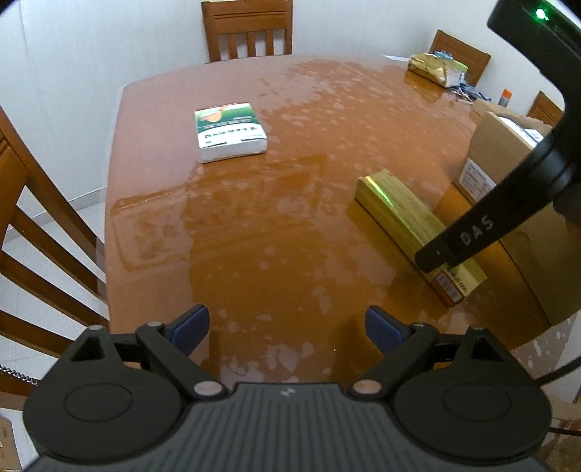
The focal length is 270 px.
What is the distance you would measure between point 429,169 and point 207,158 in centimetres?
24.4

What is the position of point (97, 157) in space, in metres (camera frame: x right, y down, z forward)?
(-0.846, -0.388, 0.930)

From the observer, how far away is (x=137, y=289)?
16.9 cm

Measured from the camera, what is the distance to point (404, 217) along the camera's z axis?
191 mm

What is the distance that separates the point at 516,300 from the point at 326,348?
0.190 metres

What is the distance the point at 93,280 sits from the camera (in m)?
0.404

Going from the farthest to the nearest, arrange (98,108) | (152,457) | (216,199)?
(98,108) > (216,199) > (152,457)

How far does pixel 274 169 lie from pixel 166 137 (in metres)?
0.143

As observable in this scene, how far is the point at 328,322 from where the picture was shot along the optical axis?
0.168 metres

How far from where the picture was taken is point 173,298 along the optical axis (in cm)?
16.8

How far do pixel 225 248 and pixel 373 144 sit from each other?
213mm

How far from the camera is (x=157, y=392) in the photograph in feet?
0.179

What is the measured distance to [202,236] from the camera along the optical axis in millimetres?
199

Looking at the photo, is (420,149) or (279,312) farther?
(420,149)

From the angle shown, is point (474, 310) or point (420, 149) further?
point (420, 149)

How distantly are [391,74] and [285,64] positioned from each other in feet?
0.792

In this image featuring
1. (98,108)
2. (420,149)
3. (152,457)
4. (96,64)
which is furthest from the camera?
(98,108)

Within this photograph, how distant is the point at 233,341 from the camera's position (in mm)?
156

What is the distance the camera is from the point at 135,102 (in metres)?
0.341

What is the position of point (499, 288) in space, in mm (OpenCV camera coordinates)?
(191, 39, 190)

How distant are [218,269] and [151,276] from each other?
0.050 m

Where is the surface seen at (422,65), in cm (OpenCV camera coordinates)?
(33.2, -45.1, 50.9)

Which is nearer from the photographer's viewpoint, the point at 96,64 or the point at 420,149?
the point at 420,149
